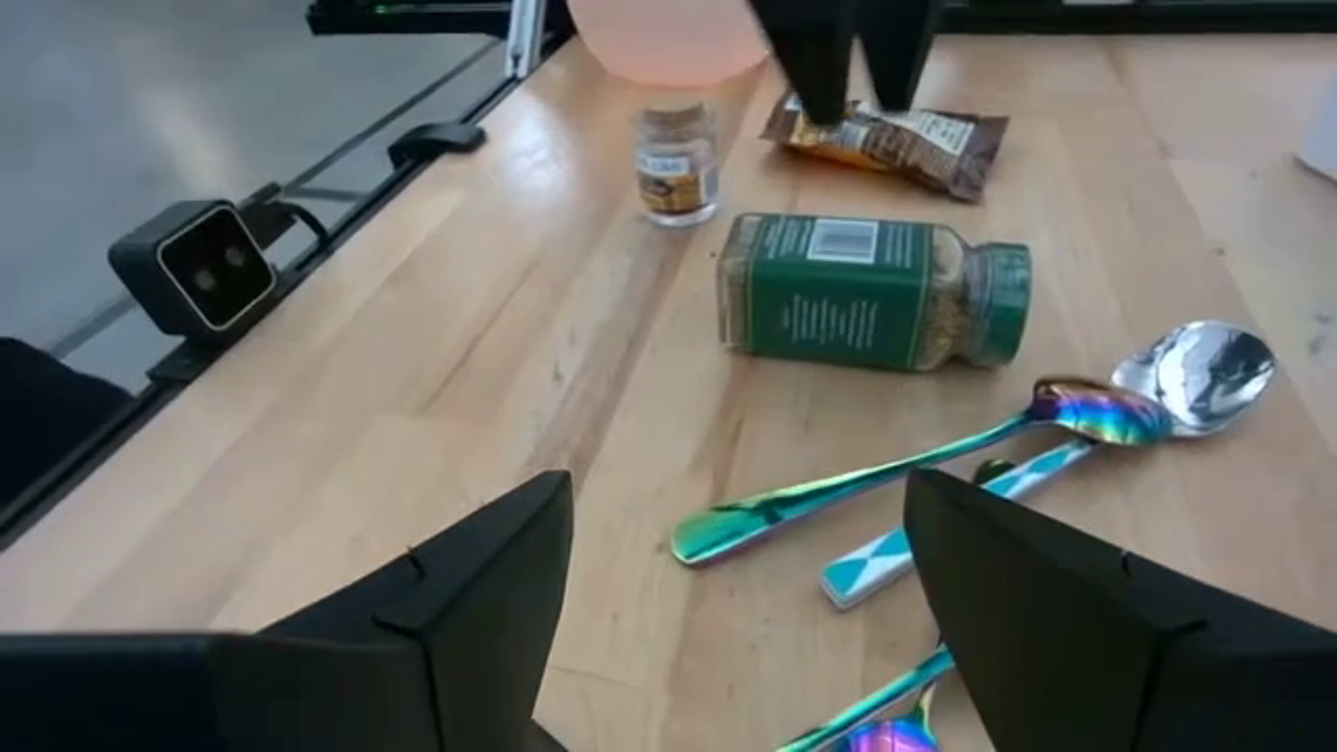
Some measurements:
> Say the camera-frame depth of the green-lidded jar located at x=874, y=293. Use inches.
9.1 inches.
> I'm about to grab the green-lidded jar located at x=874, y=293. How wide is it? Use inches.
2.1 inches.
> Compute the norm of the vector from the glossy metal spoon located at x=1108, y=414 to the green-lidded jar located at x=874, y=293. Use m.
0.081 meters.
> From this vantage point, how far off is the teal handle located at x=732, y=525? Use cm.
20.3 centimeters.
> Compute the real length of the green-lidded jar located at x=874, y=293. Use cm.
10.6 centimeters.
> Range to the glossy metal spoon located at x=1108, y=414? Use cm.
20.8 centimeters.
